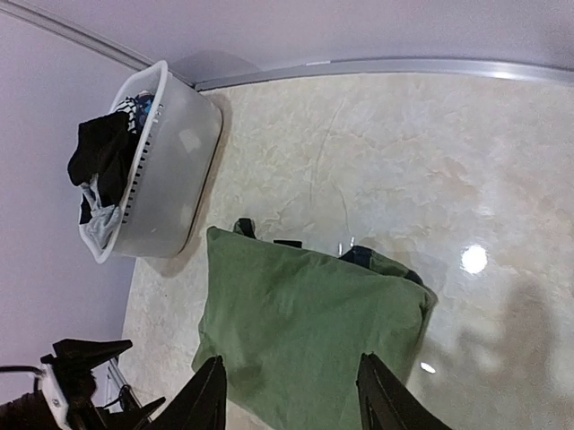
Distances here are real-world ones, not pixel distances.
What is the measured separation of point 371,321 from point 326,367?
6.9cm

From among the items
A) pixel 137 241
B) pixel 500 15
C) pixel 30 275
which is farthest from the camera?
pixel 30 275

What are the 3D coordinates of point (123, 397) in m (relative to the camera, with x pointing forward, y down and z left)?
(0.574, 0.444, 0.400)

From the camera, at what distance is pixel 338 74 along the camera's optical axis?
38.1cm

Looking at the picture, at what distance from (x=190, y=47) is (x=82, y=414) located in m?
0.559

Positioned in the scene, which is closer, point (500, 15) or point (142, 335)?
point (500, 15)

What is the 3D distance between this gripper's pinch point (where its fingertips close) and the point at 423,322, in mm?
208

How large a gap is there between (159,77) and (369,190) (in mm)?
398

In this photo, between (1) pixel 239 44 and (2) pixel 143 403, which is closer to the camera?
(1) pixel 239 44

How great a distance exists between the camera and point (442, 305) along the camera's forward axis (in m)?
0.250

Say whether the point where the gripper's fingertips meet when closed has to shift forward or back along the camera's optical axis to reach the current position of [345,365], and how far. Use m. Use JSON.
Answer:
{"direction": "forward", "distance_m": 0.174}

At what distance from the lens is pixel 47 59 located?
42.7cm

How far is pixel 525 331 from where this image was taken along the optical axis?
0.195 metres

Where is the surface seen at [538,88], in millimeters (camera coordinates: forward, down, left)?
(218, -126, -251)

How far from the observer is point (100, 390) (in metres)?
0.668

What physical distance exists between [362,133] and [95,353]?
37.7 centimetres

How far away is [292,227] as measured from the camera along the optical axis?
37.7 centimetres

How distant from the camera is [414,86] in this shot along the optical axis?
30.8 centimetres

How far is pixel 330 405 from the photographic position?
0.261 meters

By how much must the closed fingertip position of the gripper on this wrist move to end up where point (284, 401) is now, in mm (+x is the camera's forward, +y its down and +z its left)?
(203, 156, 5)

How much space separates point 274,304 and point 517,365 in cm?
26.2

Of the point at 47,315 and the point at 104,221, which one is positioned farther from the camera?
the point at 47,315

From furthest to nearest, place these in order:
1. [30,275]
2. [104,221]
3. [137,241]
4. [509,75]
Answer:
[30,275] → [137,241] → [104,221] → [509,75]

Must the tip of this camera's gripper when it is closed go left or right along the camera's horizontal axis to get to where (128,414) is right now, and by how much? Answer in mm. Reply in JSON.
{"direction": "left", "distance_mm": 154}

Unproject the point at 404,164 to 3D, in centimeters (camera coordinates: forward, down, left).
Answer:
(30.2, -5.2, -12.2)

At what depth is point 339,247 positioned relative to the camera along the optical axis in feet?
1.088

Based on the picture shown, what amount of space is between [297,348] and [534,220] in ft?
0.881
